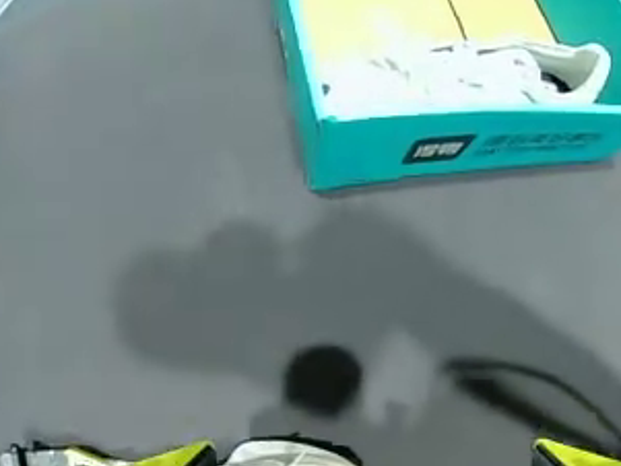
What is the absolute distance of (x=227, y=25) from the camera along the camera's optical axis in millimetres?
463

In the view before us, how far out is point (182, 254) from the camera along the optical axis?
1.303ft

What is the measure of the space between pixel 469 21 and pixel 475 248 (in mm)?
293

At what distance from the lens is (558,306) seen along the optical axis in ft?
1.315

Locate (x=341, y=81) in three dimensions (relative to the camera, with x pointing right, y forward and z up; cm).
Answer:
(2.4, 37.3, 13.5)

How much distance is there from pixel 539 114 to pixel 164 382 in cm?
39.2

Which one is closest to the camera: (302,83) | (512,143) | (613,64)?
(302,83)

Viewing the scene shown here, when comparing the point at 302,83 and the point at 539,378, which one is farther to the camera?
the point at 539,378

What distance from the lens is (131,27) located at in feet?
1.512

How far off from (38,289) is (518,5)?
2.199ft

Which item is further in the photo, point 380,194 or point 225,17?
point 225,17

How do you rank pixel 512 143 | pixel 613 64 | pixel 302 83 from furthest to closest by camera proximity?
pixel 613 64 > pixel 512 143 > pixel 302 83

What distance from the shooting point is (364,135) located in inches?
12.23

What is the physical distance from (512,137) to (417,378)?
0.236 meters

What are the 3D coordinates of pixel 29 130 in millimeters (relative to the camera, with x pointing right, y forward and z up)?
(-328, 425, 128)

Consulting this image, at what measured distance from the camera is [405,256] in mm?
406

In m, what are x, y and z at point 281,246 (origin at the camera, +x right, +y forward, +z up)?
(-0.027, 0.403, -0.012)

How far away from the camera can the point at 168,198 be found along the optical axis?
1.345ft

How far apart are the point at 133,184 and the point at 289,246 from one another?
0.171m

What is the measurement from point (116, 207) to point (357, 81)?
25.6 cm

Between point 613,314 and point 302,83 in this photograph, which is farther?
point 613,314

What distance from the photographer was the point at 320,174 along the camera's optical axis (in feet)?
1.221

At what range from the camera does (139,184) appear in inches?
16.24
